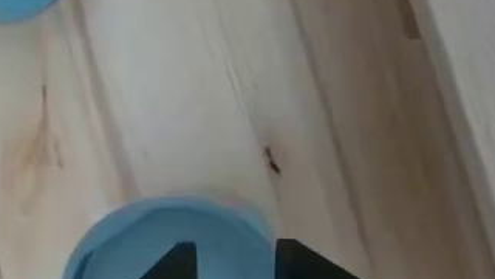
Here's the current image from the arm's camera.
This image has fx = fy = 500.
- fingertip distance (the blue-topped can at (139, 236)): 4 cm
